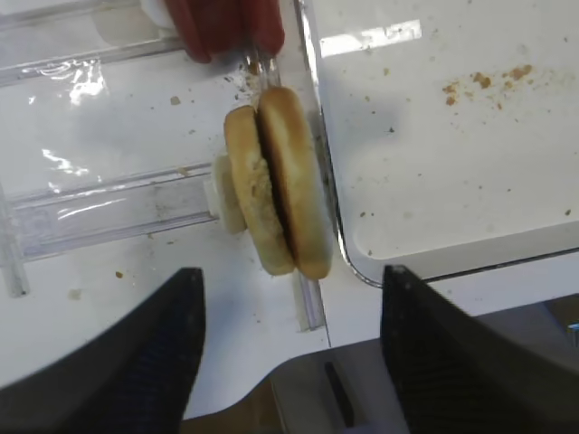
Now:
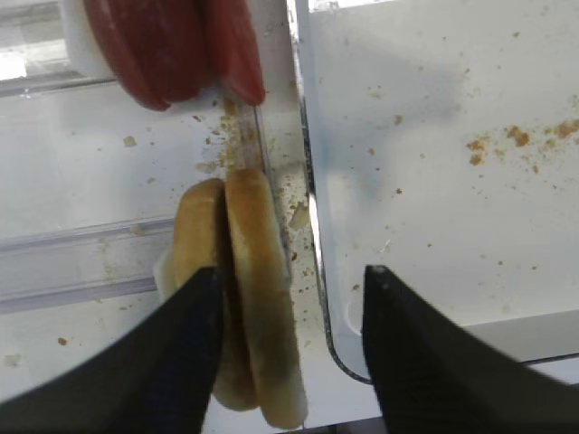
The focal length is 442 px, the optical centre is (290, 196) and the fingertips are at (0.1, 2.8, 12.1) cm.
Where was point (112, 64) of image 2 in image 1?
[174, 16]
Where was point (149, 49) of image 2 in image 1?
[200, 4]
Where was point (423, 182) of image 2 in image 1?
[411, 121]
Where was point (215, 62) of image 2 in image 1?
[248, 20]
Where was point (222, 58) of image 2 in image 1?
[253, 15]
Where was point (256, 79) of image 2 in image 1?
[279, 21]
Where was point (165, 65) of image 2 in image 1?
[210, 20]
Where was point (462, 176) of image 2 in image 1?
[441, 115]
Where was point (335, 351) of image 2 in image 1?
[349, 258]
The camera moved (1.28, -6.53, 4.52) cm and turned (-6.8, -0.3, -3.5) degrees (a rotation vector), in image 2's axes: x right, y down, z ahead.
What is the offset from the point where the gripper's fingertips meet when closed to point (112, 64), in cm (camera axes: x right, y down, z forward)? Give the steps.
In image 1: (174, 16)
Lens distortion: small
Without the rotation = (174, 16) rotated by (6.8, 0.3, 3.5) degrees = (183, -56)
Parallax in y = -56 - 64 = -120 px
Pixels from centre = -56 - 196 = -252 px
Depth = (focal length × move down - pixels from centre × move ahead) / parallax = (442 × (-6.53) - (-252) × 4.52) / (-120) = (-2886.26 - (-1139.04)) / (-120) = -1747.22 / (-120) = 14.6 cm
Right of the camera = (x - centre x) × depth / focal length = (112 - 290) × 14.6 / 442 = -5.9 cm
Down from the camera = (y - centre y) × depth / focal length = (64 - 196) × 14.6 / 442 = -4.4 cm
Offset = (right, down, depth) - fingertips = (-5.9, -4.4, 14.6) - (0.1, 2.8, 12.1) = (-6.0, -7.2, 2.5) cm
Between the fingers? no
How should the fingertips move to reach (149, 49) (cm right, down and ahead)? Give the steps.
In image 1: (200, 4)
Lens distortion: small
Without the rotation = (200, 4) rotated by (6.8, 0.3, 3.5) degrees = (211, -67)
Parallax in y = -67 - 49 = -116 px
Pixels from centre = -67 - 196 = -263 px
Depth = (focal length × move down - pixels from centre × move ahead) / parallax = (442 × (-6.53) - (-263) × 4.52) / (-116) = (-2886.26 - (-1188.76)) / (-116) = -1697.5 / (-116) = 14.6 cm
Right of the camera = (x - centre x) × depth / focal length = (149 - 290) × 14.6 / 442 = -4.7 cm
Down from the camera = (y - centre y) × depth / focal length = (49 - 196) × 14.6 / 442 = -4.9 cm
Offset = (right, down, depth) - fingertips = (-4.7, -4.9, 14.6) - (0.1, 2.8, 12.1) = (-4.8, -7.7, 2.5) cm
Between the fingers? no
